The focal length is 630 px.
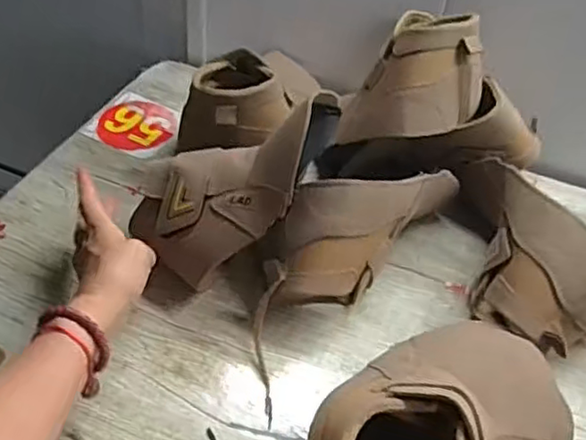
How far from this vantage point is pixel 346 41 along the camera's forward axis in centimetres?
86.4

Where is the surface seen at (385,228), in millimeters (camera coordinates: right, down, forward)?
(84, 8, 591)

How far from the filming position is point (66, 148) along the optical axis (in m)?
0.761

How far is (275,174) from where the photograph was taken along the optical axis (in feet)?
1.769

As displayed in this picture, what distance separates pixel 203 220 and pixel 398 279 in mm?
223

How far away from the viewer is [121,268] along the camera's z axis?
498mm

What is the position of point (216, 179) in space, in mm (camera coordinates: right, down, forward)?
(-71, -37, 583)

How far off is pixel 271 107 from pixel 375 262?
0.644ft

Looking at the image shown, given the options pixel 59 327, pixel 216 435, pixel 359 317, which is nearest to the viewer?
pixel 59 327

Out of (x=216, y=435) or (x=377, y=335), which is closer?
(x=216, y=435)

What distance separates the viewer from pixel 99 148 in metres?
0.771

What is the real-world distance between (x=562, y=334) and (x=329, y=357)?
20.0cm

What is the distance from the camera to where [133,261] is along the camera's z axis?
50.9 cm

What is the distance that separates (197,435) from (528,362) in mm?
279

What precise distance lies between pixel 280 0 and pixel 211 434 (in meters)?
0.577

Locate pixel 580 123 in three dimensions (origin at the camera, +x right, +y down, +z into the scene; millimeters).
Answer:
(353, -118, 821)

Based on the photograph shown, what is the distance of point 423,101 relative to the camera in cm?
64.4

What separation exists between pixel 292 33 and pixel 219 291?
1.347ft

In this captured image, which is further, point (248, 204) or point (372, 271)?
point (372, 271)

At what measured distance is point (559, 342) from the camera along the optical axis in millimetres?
553

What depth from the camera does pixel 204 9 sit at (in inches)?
34.04

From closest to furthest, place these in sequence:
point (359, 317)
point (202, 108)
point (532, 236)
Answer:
point (532, 236) < point (359, 317) < point (202, 108)

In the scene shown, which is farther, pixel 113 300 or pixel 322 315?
pixel 322 315
